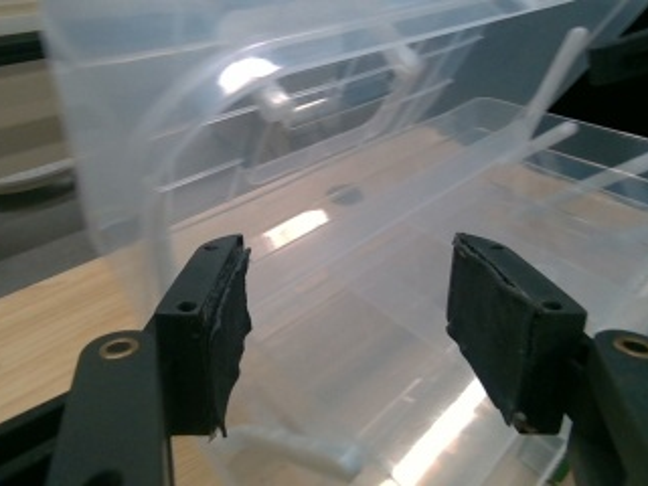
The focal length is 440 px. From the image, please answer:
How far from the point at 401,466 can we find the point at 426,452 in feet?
0.07

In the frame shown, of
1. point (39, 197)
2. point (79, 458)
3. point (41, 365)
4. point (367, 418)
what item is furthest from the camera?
point (39, 197)

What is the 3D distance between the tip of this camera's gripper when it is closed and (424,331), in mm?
294

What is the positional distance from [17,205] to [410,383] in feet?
5.96

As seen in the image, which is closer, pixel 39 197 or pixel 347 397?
pixel 347 397

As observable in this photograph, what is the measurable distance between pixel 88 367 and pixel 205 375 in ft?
0.06

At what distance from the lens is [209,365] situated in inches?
2.88

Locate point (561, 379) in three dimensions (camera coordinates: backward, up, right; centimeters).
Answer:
(-7.5, -2.3, 4.0)

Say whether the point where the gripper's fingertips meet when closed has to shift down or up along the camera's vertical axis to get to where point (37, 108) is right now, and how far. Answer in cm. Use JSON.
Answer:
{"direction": "up", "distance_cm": 37.8}

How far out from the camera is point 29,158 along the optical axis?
1204 mm

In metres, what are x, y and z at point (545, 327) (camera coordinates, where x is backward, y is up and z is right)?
(-0.072, -0.014, 0.036)

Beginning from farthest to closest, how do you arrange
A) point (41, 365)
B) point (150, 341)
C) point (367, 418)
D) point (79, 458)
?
point (41, 365)
point (367, 418)
point (150, 341)
point (79, 458)

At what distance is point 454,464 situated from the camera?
0.973ft

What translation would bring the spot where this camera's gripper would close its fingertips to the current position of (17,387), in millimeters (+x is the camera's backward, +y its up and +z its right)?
(-225, -109, -251)

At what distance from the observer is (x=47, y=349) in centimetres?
37.1

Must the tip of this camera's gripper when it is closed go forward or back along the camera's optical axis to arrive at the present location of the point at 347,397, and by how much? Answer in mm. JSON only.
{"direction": "forward", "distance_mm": 220}

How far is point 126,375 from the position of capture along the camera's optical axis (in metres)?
0.06

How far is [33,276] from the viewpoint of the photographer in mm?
1326

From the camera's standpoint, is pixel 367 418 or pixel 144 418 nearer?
pixel 144 418

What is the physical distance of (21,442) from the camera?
6.0 centimetres

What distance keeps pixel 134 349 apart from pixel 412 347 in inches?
13.08

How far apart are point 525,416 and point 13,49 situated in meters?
1.06

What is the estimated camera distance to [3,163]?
3.827 feet

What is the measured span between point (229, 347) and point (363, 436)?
10.10 inches

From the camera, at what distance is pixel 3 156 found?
116.0 cm

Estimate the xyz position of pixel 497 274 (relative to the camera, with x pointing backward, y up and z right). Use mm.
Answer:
(-86, -6, 33)

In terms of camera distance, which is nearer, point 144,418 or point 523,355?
point 144,418
